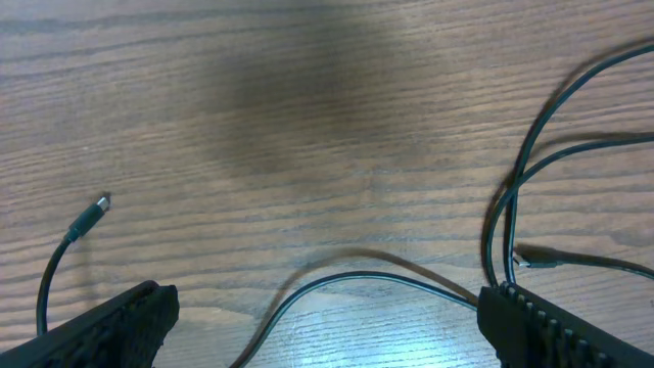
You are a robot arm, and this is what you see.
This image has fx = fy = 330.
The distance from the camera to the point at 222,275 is 221 millimeters.
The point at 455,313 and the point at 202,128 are 209 millimeters apart.
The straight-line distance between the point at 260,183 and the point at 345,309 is 101 millimeters.
